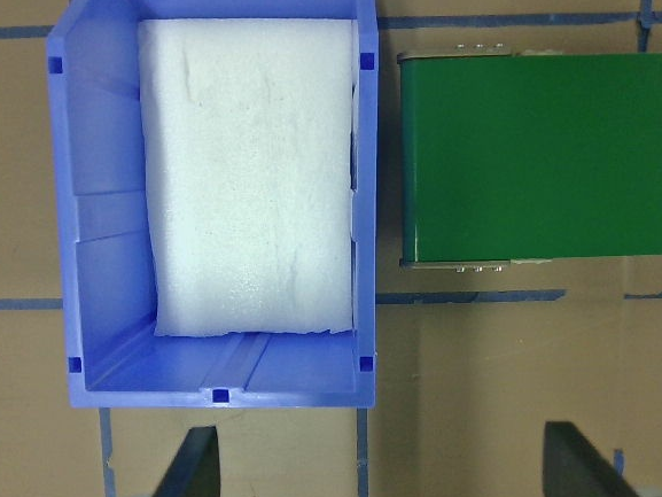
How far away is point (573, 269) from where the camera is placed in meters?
0.468

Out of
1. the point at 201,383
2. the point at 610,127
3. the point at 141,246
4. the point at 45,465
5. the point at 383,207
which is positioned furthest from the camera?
the point at 45,465

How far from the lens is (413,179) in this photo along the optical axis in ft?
1.283

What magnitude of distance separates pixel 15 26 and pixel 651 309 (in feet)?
1.987

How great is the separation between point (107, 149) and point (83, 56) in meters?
0.064

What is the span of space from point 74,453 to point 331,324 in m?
0.279

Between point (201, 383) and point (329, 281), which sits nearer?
point (201, 383)

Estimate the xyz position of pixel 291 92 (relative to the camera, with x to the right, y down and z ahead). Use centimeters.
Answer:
(-3.1, -12.4, 42.2)

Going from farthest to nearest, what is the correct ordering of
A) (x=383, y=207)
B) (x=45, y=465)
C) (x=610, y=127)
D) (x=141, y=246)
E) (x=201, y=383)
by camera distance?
(x=45, y=465)
(x=383, y=207)
(x=141, y=246)
(x=610, y=127)
(x=201, y=383)

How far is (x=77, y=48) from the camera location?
33.8cm

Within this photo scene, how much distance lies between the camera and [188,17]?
42.4 cm

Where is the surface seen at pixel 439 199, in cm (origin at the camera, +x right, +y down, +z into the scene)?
(8.0, -3.6, 39.1)

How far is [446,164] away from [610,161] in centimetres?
12.0

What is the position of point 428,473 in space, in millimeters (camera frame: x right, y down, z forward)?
(91, 209, 494)

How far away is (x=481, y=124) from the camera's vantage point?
15.14 inches

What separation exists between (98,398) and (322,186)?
22.3 cm

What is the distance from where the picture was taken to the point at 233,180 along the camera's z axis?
0.431 metres

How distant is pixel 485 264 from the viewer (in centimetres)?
39.6

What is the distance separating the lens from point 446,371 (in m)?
0.482

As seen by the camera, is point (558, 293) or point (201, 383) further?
point (558, 293)

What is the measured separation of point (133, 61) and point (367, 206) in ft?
0.767

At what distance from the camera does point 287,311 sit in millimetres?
443

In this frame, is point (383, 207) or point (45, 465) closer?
point (383, 207)
